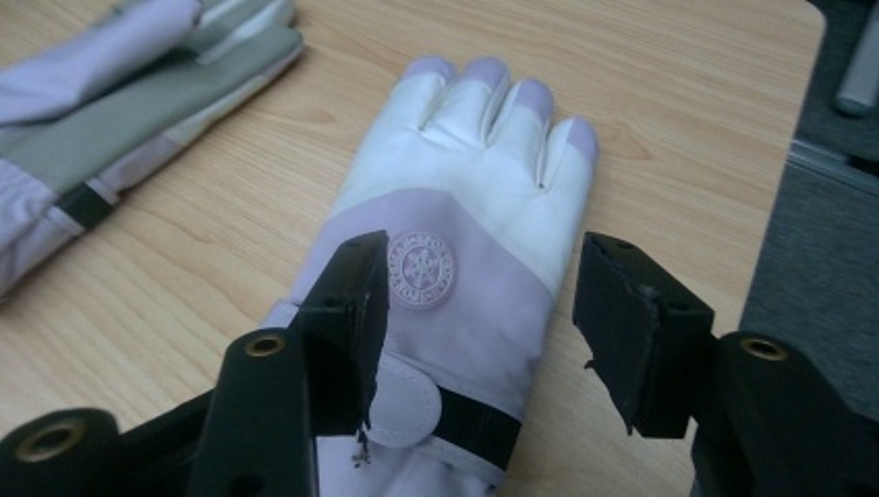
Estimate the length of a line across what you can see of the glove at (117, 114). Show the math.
Real size ~ 7.6 cm
Edges: (62, 45), (158, 165)
Size in pixels = sqrt((158 - 62)**2 + (165 - 45)**2) = 154 px
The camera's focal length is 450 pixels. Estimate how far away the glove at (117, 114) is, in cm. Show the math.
Distance from the camera = focal length * real size / size in pixels = 450 * 7.6 / 154 = 22.2 cm
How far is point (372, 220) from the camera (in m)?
0.18
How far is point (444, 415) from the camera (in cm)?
14.7
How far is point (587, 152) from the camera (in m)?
0.20
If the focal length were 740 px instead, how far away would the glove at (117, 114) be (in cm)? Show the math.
Distance from the camera = focal length * real size / size in pixels = 740 * 7.6 / 154 = 36.5 cm
